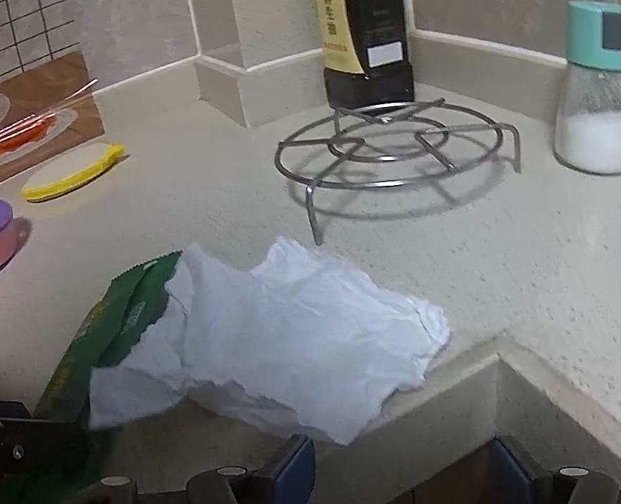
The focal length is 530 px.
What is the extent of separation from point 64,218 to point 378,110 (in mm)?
293

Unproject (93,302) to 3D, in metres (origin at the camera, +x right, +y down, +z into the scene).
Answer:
(-0.131, 0.026, 0.298)

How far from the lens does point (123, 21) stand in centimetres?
59.6

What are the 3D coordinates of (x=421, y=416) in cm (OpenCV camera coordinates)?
(4.1, 6.1, 18.7)

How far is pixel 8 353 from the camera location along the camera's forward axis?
0.274m

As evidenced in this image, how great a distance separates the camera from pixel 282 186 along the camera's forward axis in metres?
0.378

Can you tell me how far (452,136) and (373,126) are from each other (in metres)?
0.076

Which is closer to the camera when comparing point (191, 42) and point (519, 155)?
point (519, 155)

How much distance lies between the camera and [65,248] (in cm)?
37.3

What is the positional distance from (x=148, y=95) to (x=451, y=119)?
0.397 meters

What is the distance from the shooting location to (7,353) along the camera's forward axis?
27.4cm

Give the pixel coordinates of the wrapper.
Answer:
[119,315]

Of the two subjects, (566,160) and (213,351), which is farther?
(566,160)

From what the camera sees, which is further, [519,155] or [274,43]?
[274,43]

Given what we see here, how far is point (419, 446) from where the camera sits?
19.0 centimetres

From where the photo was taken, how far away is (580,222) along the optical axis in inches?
10.73

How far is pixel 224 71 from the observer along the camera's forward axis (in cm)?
53.7

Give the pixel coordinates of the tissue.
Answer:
[290,351]

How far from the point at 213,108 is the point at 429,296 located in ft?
1.489
